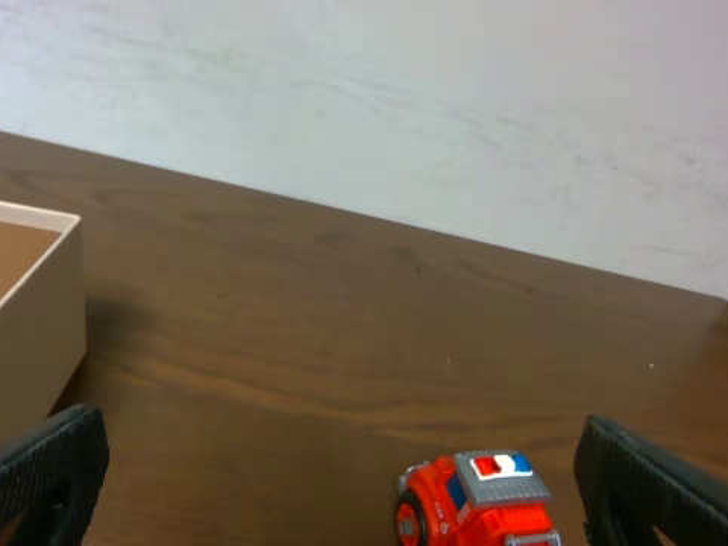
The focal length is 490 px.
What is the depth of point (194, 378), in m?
0.33
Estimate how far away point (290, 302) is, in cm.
42.8
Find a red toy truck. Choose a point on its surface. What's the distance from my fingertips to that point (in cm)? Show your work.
Where the fingertips would meet: at (332, 451), depth: about 9.5 cm
Red toy truck: at (475, 495), depth: about 21.8 cm
Ahead = object depth - fingertip depth = 21.8 - 9.5 = 12.3 cm
Right of the fingertips: about 6.3 cm
Down from the fingertips: about 6.5 cm
Distance = sqrt(ahead^2 + right^2 + down^2) = sqrt(12.3^2 + 6.3^2 + 6.5^2) = 15.3 cm
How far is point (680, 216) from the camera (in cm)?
60.4
